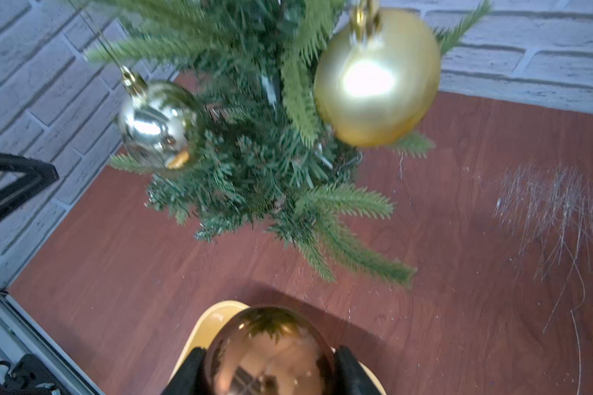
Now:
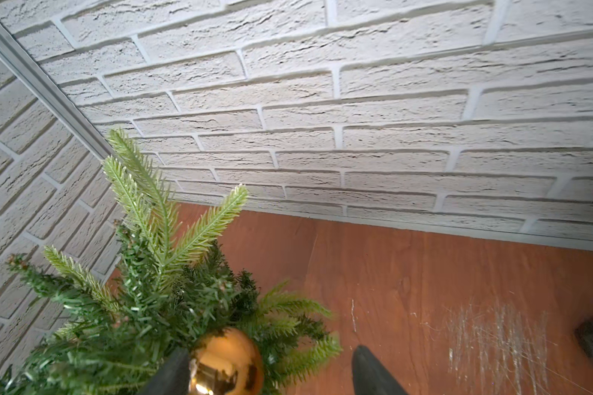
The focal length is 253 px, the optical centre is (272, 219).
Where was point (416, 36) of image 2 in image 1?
out of view
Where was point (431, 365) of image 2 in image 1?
[475, 210]
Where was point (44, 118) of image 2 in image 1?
out of view
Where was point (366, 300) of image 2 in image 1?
[417, 154]
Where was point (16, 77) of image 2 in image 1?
out of view
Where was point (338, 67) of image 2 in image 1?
out of view
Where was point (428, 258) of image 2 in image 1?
[493, 123]
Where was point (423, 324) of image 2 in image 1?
[475, 177]
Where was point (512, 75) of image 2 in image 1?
out of view
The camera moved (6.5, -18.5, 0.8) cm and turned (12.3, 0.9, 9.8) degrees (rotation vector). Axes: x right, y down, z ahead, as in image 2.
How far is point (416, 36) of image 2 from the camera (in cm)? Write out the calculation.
Same point in image 1: out of view, so can't triangulate
Depth ≈ 28.1 cm
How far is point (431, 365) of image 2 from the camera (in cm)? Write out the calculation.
Same point in image 1: (475, 210)
Lens distortion: small, but non-square pixels can throw off triangulation
Depth ≈ 37.3 cm
